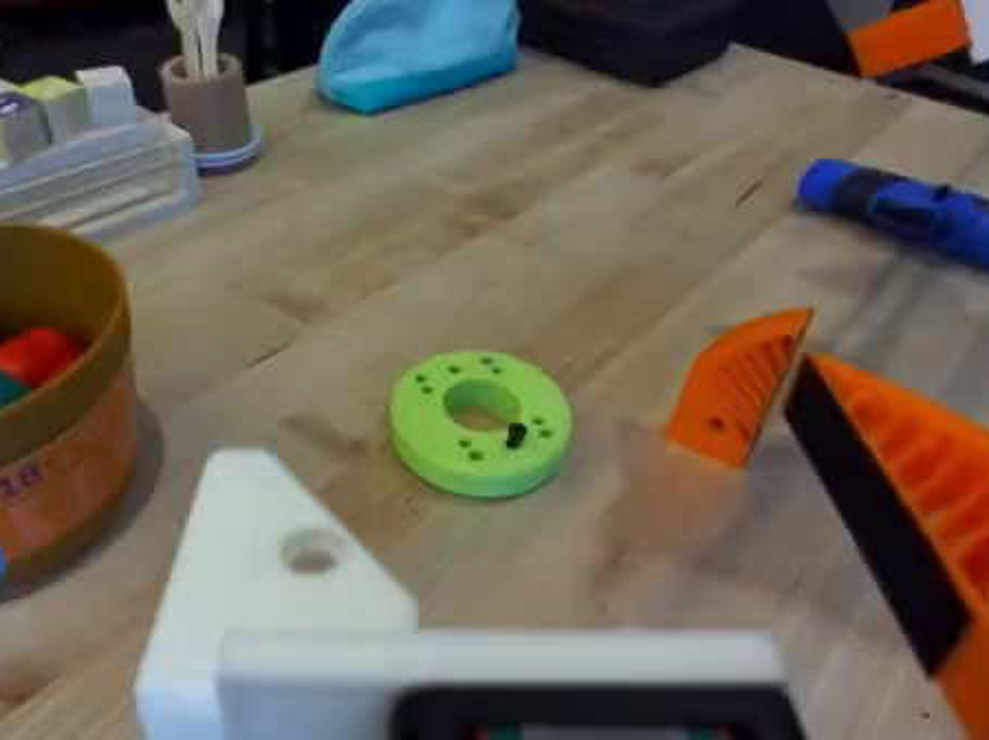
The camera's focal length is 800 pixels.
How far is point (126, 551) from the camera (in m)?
0.337
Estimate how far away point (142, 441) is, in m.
0.386
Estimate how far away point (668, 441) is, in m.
0.406
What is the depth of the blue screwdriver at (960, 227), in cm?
52.2
